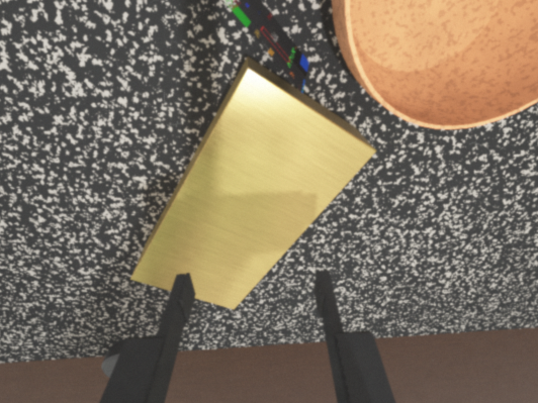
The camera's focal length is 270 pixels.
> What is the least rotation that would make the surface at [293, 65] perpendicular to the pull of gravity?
70 deg.
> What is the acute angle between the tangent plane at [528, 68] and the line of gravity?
8 deg.
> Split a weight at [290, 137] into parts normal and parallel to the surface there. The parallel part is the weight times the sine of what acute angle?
0 deg.
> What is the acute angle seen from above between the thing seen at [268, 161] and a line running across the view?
58 deg.
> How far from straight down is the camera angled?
37 deg.
